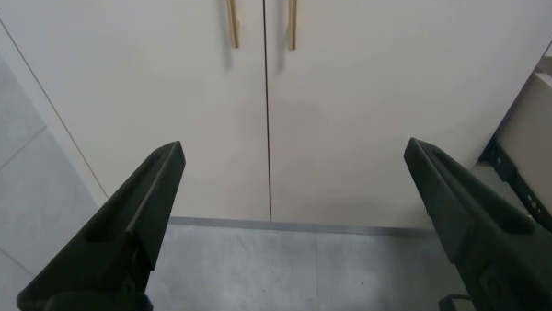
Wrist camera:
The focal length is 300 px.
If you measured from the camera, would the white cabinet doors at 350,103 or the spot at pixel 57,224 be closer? The white cabinet doors at 350,103.
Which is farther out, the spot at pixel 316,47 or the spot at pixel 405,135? The spot at pixel 405,135.
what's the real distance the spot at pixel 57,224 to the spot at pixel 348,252 ~26.4 in.
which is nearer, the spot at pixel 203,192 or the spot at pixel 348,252 The spot at pixel 203,192.
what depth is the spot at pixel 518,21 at ~15.7 in.
